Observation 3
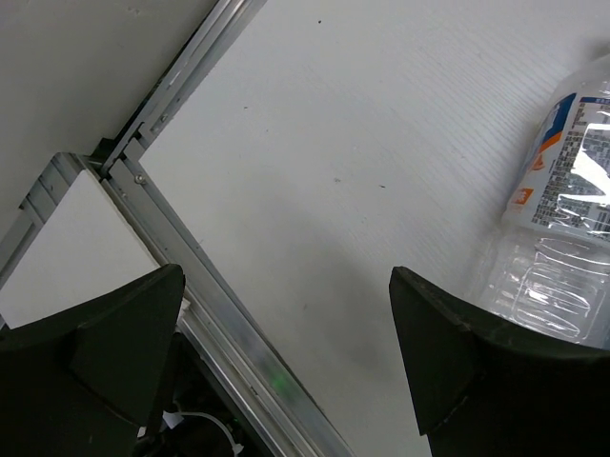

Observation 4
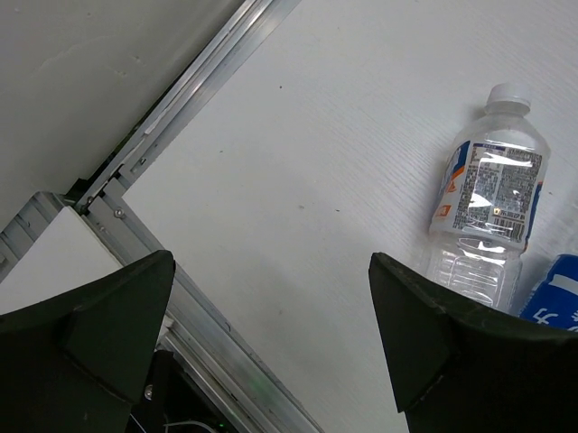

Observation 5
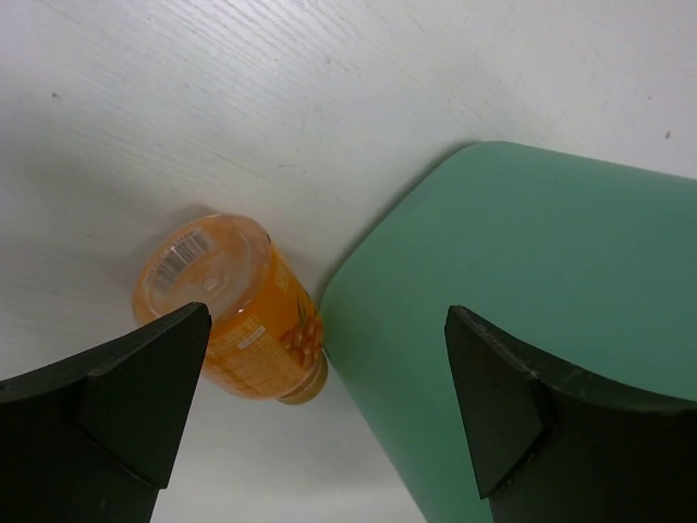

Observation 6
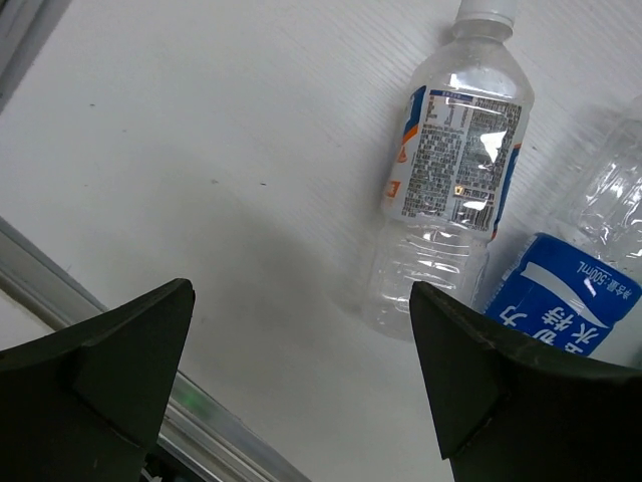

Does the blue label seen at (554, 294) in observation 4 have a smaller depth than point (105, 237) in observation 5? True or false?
False.
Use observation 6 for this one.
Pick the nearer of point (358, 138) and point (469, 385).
Point (469, 385).
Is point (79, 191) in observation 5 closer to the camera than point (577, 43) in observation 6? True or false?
True.
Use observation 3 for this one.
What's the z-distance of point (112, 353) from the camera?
Around 97 millimeters.
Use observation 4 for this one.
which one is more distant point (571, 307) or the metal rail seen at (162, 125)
The metal rail seen at (162, 125).
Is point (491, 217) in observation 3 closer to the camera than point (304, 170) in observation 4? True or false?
True.
